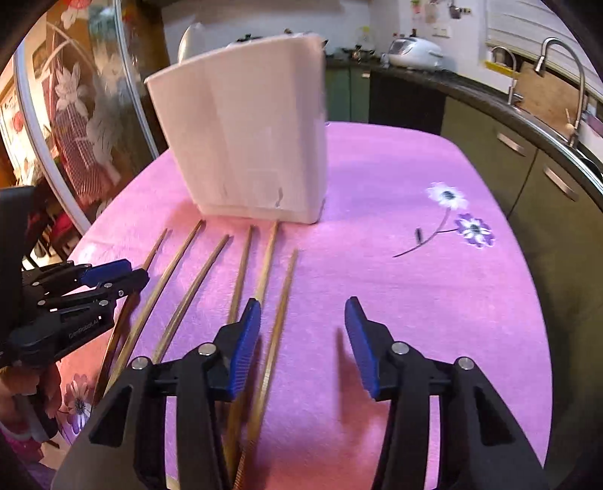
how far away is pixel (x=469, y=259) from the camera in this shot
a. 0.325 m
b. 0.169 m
b
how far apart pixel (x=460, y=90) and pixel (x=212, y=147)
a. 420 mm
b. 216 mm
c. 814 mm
c
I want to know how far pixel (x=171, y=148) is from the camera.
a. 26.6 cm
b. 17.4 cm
b
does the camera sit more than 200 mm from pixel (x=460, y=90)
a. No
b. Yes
b
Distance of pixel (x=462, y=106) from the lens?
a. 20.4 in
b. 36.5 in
a
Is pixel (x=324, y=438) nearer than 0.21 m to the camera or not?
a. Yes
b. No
a
